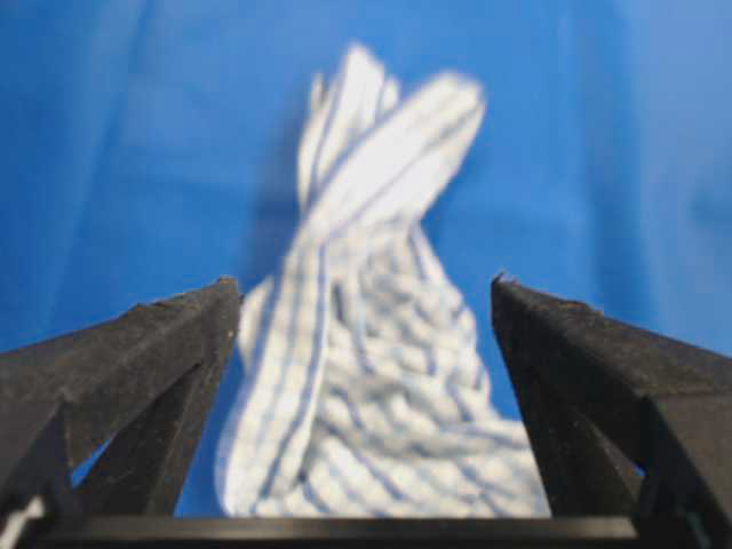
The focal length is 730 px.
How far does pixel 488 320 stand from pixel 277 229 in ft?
0.39

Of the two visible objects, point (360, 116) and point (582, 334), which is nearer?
point (582, 334)

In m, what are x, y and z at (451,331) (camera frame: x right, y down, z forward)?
(0.047, 0.030, 0.351)

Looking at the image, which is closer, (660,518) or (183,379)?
(660,518)

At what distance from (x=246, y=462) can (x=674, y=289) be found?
0.23 metres

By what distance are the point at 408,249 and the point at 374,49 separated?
0.14 m

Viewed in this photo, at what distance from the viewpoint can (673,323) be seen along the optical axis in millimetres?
361

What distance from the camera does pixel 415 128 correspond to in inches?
15.73

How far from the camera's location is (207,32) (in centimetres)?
44.4

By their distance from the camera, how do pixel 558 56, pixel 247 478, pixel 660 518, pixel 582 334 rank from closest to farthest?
1. pixel 660 518
2. pixel 582 334
3. pixel 247 478
4. pixel 558 56

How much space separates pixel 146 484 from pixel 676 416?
3.39 inches

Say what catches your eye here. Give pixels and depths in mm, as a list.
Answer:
- towel (378, 378): 335 mm

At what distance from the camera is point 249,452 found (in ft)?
1.03

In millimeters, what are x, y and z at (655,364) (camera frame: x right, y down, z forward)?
(43, 14, 103)

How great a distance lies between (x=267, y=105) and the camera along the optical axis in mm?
418

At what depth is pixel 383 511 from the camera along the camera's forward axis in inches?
12.32

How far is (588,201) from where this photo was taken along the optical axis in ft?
1.28

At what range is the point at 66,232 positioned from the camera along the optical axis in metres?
0.38
